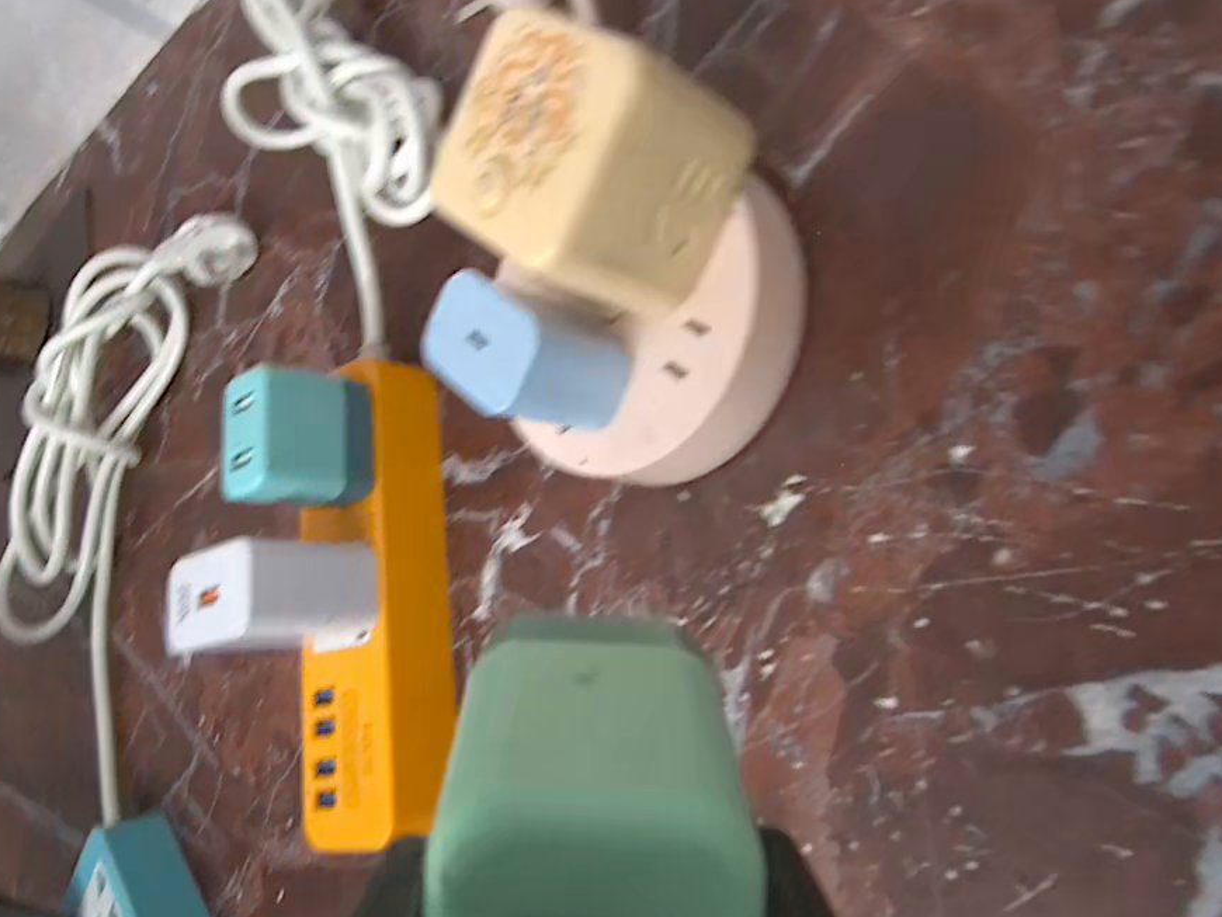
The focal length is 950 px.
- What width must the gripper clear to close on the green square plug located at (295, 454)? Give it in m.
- It's about 0.050 m across.
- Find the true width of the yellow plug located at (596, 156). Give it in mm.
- About 76 mm across.
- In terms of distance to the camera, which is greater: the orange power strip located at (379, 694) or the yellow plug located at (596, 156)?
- It would be the orange power strip.
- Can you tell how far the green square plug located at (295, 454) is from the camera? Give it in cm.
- Roughly 31.9 cm from the viewpoint.
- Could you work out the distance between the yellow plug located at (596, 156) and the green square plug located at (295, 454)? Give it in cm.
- It's about 15.9 cm.
